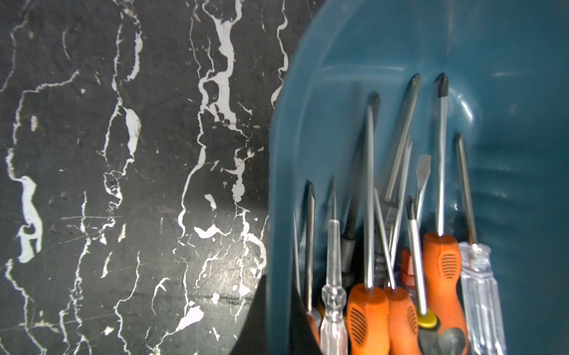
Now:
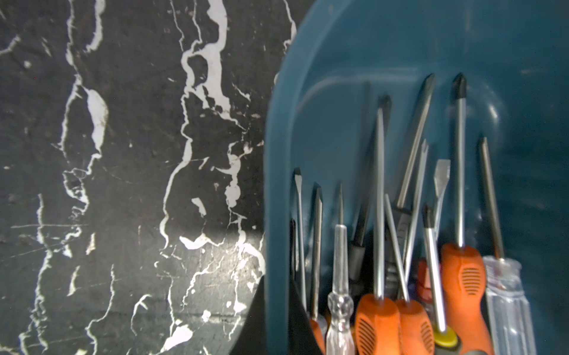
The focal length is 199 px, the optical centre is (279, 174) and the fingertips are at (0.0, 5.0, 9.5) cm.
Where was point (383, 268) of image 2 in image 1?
[372, 259]
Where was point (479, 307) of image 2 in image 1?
[455, 289]
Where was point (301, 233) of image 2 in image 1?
[295, 229]
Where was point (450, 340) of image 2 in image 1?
[430, 322]
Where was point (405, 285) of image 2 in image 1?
[392, 274]
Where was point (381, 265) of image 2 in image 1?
[371, 256]
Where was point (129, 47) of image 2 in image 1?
[159, 76]
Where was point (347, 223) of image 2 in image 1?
[339, 218]
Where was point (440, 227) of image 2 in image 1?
[422, 218]
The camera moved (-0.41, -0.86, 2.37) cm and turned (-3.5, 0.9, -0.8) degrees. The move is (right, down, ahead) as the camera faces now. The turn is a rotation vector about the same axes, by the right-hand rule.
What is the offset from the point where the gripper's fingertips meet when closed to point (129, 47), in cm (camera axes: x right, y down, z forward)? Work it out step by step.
Same point in image 1: (159, 76)
Lens distortion: small
Without the rotation = (159, 76) rotated by (3.5, -0.9, 0.8) degrees = (152, 58)
Disparity in x = 152 - 129 = 23 px
Pixels from centre = 152 - 279 = -127 px
Depth = (focal length * move right - pixels from centre * move ahead) / disparity = (199 * (-0.41) - (-127) * 2.37) / 23 = (-81.59 - (-300.99)) / 23 = 219.4 / 23 = 9.5 cm
Right of the camera ~ -7.2 cm
Down from the camera ~ -5.7 cm
Offset = (right, down, depth) - fingertips = (-7.2, -5.7, 9.5) - (0.0, 5.0, 9.5) = (-7.2, -10.7, 0.0) cm
Between the fingers? no
